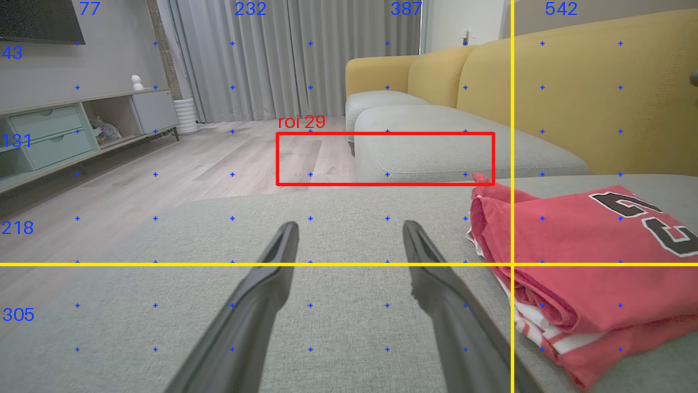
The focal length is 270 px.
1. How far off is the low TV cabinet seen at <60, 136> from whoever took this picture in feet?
4.8
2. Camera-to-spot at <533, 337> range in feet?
0.6
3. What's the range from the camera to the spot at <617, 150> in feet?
2.0
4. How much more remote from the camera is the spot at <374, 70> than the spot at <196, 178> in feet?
3.1
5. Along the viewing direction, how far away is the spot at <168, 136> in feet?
9.3
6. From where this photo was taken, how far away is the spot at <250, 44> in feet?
10.4
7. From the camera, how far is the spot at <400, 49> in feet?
10.6
